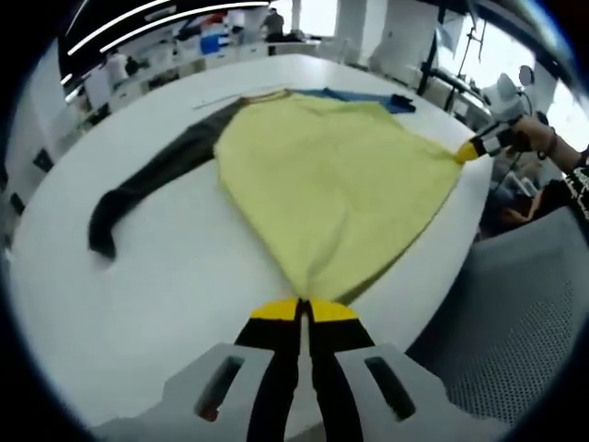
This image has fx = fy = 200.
Operator: Is the spot at pixel (259, 89) more distant from the camera than 34 inches?
Robot: no
Operator: how far is it the spot at pixel (319, 238) to the spot at pixel (327, 75)
Report lengths in inches. Use a full sentence.
Robot: The Euclidean distance from the spot at pixel (319, 238) to the spot at pixel (327, 75) measures 25.2 inches.
Operator: How far is the spot at pixel (411, 296) from me, looking through this camera, in inches? Use a full sentence.
Robot: In camera coordinates, the spot at pixel (411, 296) has a depth of 5.9 inches.
Operator: How far away does the spot at pixel (278, 296) sit from the point where this was shot, in inches? Use a full sentence.
Robot: The scene depth at the spot at pixel (278, 296) is 5.9 inches.
Operator: how far apart the spot at pixel (259, 89) and the spot at pixel (178, 76)
Report lengths in inches. Use a full sentence.
Robot: The spot at pixel (259, 89) and the spot at pixel (178, 76) sit about 173.7 inches from each other.
Operator: What depth would a depth sensor at the camera report for the spot at pixel (327, 75), in inches? Use a full sentence.
Robot: As far as I can tell, the spot at pixel (327, 75) is 21.6 inches from the camera.
Operator: Is the spot at pixel (225, 162) more distant from the camera than 4 inches?
Robot: yes
Operator: How far do you reckon the spot at pixel (225, 162) is from the spot at pixel (411, 296), in inches? Use a full sentence.
Robot: The real-world distance between the spot at pixel (225, 162) and the spot at pixel (411, 296) is approximately 10.0 inches.
